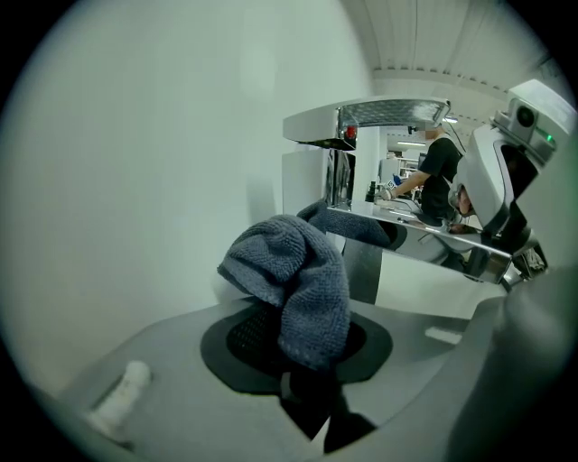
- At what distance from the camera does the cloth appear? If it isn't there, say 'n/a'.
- roughly 3.2 in
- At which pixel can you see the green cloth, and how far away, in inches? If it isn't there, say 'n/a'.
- n/a
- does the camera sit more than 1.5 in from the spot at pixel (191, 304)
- yep
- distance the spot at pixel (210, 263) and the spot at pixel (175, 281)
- roughly 1.2 in
